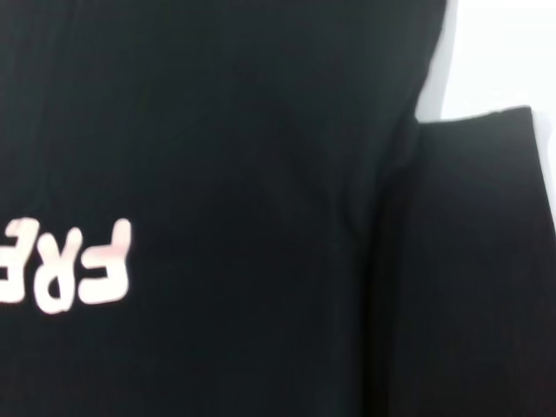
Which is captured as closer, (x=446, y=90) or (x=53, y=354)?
(x=446, y=90)

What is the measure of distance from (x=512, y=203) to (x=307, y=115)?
0.361 ft

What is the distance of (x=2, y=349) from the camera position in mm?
318

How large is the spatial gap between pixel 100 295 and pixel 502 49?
0.243 m

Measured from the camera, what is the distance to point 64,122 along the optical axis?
36.2 cm

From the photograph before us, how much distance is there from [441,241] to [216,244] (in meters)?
0.113

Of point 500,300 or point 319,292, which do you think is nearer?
point 500,300

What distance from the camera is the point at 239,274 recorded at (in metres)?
0.262

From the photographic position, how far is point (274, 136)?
11.03 inches

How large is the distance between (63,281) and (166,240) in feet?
0.243

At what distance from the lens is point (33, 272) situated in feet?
1.071

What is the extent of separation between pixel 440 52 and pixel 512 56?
3.3 cm

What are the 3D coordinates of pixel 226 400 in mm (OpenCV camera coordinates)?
(-26, 88, 244)

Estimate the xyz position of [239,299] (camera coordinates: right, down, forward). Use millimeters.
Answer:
(-22, 44, 257)

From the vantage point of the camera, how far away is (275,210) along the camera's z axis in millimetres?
264

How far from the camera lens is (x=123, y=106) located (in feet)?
1.115

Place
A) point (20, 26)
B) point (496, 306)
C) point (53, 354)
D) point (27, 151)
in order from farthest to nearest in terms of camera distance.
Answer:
1. point (20, 26)
2. point (27, 151)
3. point (53, 354)
4. point (496, 306)

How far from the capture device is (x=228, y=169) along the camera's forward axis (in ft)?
0.940

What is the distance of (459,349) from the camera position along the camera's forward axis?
0.209 meters

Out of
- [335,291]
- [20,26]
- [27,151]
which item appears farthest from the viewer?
[20,26]

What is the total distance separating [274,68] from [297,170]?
6.8cm

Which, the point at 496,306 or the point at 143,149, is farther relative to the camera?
the point at 143,149

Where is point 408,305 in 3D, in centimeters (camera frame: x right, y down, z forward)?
(5.3, 4.0, 22.2)
